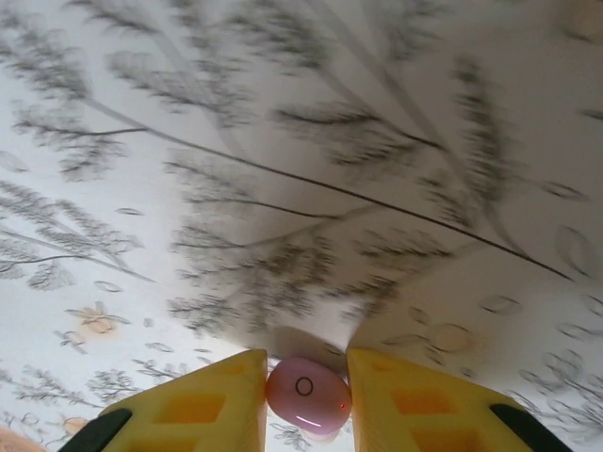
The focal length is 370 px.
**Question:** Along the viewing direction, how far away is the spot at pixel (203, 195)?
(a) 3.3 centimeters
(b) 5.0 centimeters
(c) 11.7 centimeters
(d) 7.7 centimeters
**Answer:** (d) 7.7 centimeters

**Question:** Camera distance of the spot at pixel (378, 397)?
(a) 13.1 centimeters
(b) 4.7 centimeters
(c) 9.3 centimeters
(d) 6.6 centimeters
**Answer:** (d) 6.6 centimeters

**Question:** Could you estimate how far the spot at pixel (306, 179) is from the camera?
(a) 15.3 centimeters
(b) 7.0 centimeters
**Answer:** (b) 7.0 centimeters

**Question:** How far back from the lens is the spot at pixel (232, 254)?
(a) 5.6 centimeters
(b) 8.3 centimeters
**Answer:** (b) 8.3 centimeters

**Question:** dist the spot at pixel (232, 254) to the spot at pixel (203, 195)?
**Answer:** 1.5 centimeters

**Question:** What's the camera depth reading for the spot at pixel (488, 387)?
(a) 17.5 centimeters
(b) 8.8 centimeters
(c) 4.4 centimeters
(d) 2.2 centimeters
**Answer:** (b) 8.8 centimeters

